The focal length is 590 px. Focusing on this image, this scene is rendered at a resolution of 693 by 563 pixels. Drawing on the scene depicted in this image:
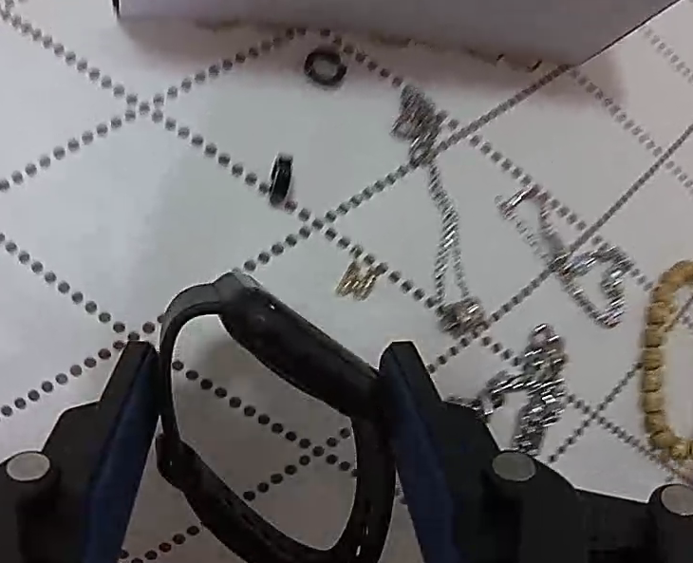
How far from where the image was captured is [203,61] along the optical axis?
185 millimetres

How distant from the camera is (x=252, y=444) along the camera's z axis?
7.14 inches

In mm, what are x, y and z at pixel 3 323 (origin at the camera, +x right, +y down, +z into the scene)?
(-105, 16, 159)

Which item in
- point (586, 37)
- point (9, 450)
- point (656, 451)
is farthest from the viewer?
point (656, 451)

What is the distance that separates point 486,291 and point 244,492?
110mm

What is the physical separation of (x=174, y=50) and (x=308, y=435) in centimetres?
13.8

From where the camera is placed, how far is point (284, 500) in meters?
0.183

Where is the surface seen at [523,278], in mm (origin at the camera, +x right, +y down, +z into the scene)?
(68, 0, 218)

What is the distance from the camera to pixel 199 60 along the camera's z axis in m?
0.185

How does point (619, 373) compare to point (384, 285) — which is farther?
point (619, 373)

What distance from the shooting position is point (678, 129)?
0.259m

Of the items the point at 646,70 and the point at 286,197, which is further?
the point at 646,70

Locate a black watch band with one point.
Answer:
[263, 441]

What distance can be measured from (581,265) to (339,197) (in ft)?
0.353

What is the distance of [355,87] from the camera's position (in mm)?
202

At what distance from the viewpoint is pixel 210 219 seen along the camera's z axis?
7.17 inches

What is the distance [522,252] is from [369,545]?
0.130 m

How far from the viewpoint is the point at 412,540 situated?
19.7cm
